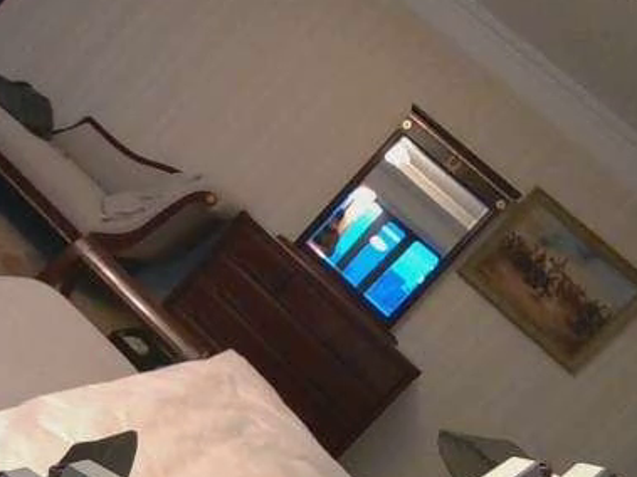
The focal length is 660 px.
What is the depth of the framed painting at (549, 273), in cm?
334.2
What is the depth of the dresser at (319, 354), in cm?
314.8
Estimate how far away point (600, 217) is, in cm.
338.5
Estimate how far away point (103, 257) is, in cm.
183.7
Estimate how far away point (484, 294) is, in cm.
348.2
